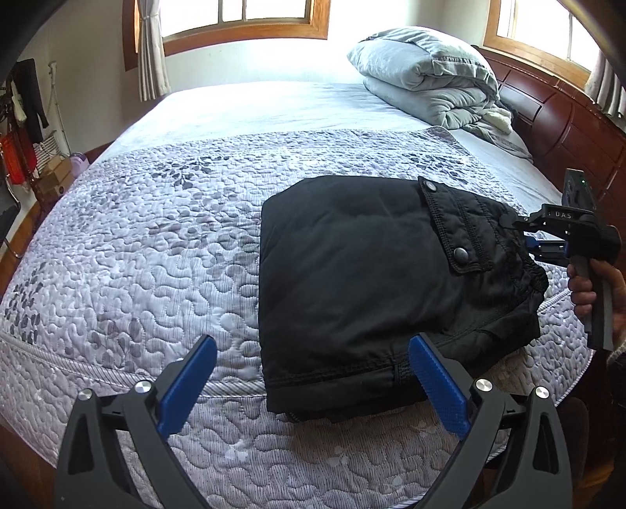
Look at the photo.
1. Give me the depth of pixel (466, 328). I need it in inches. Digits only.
6.8
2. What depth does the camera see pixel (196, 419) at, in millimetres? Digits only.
170
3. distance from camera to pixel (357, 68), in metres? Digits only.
1.038
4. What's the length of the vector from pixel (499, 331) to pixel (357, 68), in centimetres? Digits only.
150.4
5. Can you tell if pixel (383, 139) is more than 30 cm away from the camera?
Yes.
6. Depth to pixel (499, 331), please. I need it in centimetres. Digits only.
16.8
